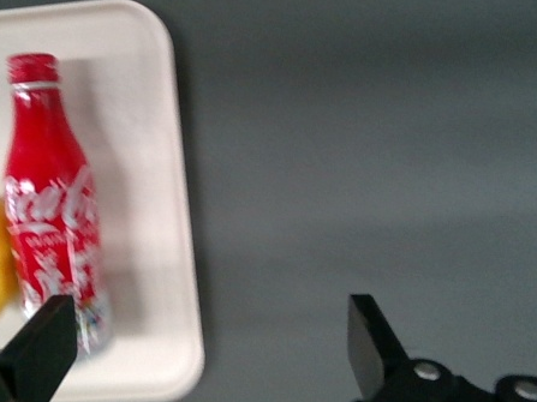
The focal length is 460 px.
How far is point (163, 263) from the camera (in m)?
0.31
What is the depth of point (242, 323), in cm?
31.7
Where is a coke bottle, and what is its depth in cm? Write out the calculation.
Pixel: (51, 203)
Edges: (6, 210), (94, 198)
Apparent size = √((94 − 6)² + (210 − 198)²) = 89 px
True size ≈ 4.9 cm
Depth = focal length × true size ÷ apparent size = 460 × 4.9 ÷ 89 = 25.3 cm
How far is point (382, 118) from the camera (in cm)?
30.3
